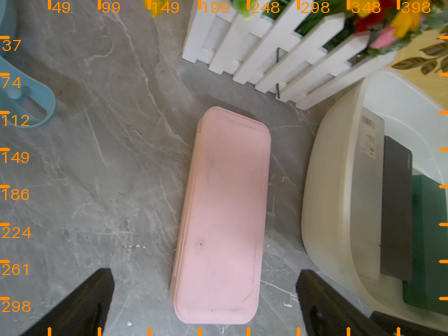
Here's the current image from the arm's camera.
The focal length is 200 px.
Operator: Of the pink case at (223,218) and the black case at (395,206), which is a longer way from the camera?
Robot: Between the pink case at (223,218) and the black case at (395,206), the more distant from the lens is the black case.
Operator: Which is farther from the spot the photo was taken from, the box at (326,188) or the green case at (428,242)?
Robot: Of the box at (326,188) and the green case at (428,242), the more distant from the viewpoint is the green case.
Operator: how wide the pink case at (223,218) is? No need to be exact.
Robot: Measured across, the pink case at (223,218) comes to 0.09 m.
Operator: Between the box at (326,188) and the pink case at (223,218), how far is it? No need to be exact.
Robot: The estimated distance from the box at (326,188) to the pink case at (223,218) is 0.13 m.
